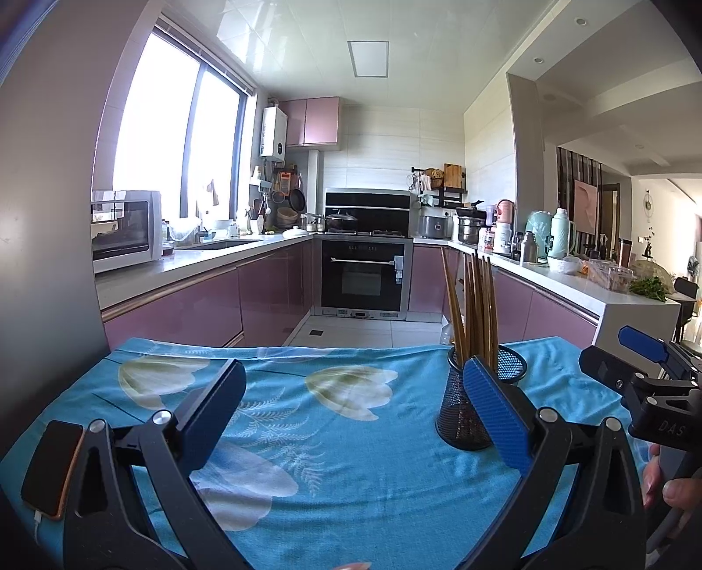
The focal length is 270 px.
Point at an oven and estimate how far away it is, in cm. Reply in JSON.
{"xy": [364, 276], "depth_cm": 251.1}
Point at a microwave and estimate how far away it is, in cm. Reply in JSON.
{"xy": [125, 222], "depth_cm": 61.5}
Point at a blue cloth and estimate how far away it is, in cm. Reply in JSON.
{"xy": [332, 468], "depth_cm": 22.0}
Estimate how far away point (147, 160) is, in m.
1.087
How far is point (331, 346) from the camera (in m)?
2.023
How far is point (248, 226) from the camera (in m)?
2.252
